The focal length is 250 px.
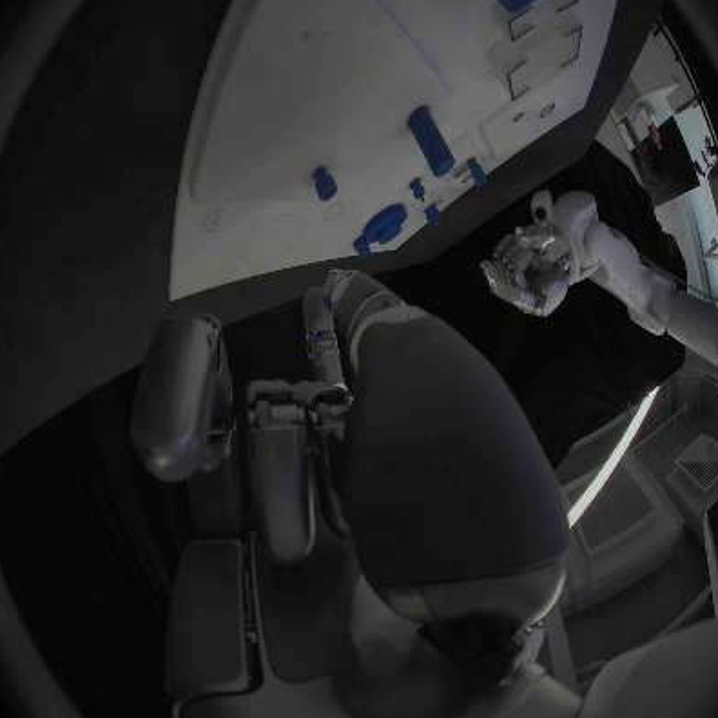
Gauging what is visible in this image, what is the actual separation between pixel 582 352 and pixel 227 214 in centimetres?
131.5

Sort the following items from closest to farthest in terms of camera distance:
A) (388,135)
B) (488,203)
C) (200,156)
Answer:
1. (200,156)
2. (388,135)
3. (488,203)

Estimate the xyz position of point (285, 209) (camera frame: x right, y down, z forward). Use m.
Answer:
(-0.060, -0.096, 0.177)

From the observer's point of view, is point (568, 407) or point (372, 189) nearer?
point (372, 189)

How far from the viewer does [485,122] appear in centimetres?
17.5

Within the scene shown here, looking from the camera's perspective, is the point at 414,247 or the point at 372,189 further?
the point at 414,247

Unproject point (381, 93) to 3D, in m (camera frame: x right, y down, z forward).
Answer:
(0.010, -0.114, 0.100)

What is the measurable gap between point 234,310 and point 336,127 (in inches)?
9.70

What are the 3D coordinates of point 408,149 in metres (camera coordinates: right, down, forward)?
(0.037, -0.130, 0.159)

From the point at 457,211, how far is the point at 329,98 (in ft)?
1.421

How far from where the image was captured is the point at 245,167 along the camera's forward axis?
102 mm

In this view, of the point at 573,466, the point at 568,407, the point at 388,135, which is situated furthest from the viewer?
the point at 573,466

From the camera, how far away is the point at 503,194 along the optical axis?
0.467m

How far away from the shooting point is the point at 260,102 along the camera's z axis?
0.075 metres

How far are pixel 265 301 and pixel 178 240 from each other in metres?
0.205

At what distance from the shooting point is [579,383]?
32.70 inches

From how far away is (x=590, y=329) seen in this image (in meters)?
0.821

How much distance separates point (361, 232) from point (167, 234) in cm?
23.1

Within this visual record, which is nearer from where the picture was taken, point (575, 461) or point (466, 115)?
point (466, 115)

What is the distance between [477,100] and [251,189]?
0.188 m

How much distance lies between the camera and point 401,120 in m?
0.126

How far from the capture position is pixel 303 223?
0.212 m

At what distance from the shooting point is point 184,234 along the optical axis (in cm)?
13.1
